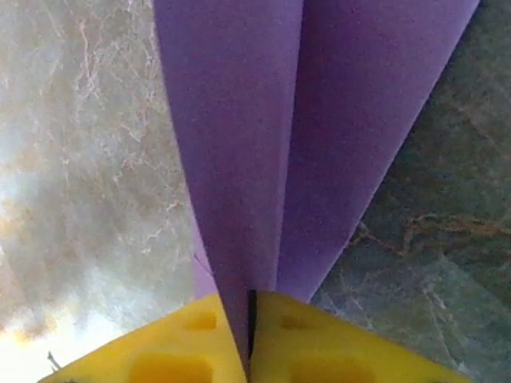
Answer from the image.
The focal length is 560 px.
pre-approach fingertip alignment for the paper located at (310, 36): 0.9cm to the right / 4.4cm up
